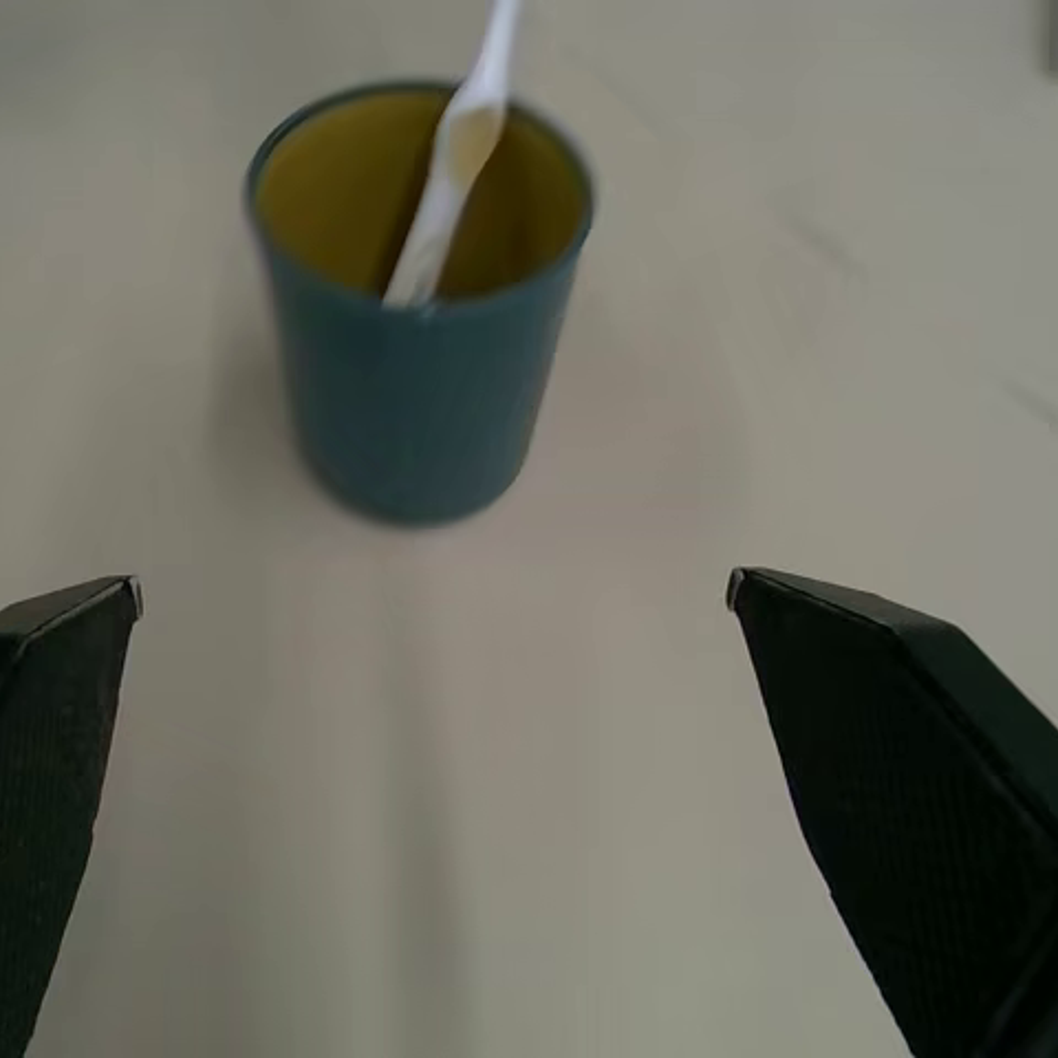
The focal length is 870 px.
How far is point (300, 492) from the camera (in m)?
0.251
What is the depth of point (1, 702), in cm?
6.9
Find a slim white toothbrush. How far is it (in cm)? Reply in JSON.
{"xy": [459, 131], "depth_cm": 20.1}
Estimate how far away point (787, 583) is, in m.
0.095
